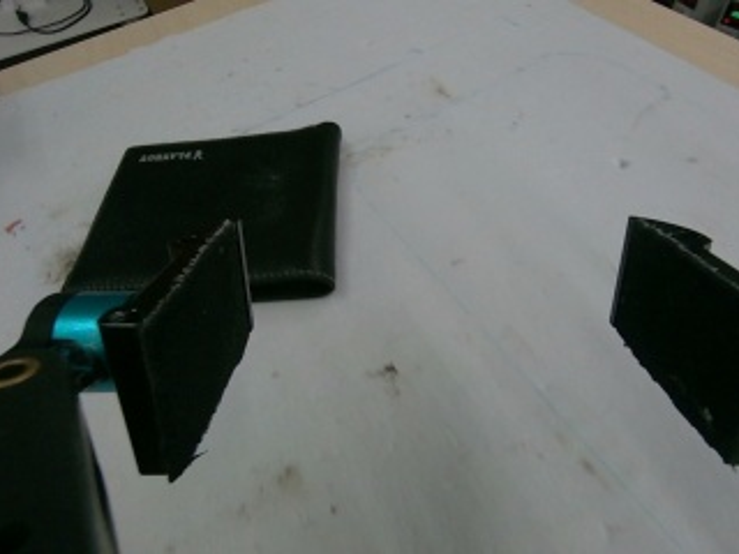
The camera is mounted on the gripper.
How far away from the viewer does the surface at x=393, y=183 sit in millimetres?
Close to 246 mm.
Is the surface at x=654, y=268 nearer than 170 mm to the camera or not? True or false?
true
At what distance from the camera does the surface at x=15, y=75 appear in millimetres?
Looks like 381 mm.
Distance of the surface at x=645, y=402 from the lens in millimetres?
The surface at x=645, y=402 sits about 169 mm away.
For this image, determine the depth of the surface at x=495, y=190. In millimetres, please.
The surface at x=495, y=190 sits about 236 mm away.
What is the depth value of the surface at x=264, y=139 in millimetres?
Maybe 253 mm.
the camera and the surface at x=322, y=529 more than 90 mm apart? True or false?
true
